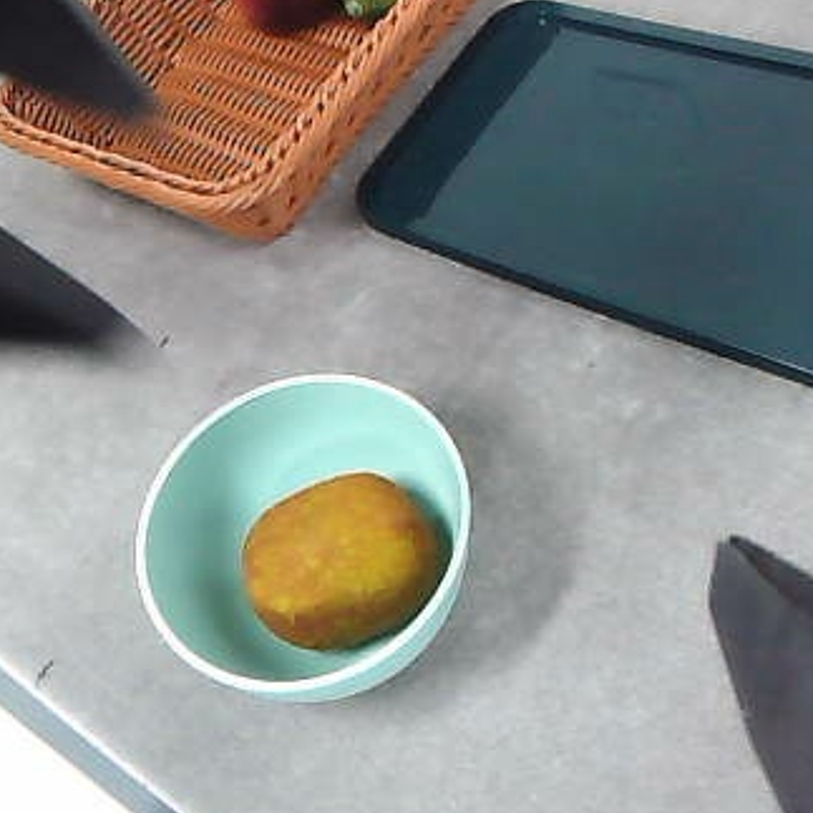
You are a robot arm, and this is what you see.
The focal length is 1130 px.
how far ahead of the gripper tips is the plate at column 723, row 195 along its axis
(Unit: cm) Leave out the unit.
Answer:
36.4
What's the lateral misalignment of the mint-green bowl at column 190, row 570 relative to the jaws, in cm?
Answer:
left: 3.9
Given the gripper's current pointing direction, how far ahead of the fingertips is the orange-yellow fruit, in cm? Leave out the unit.
Answer:
22.6
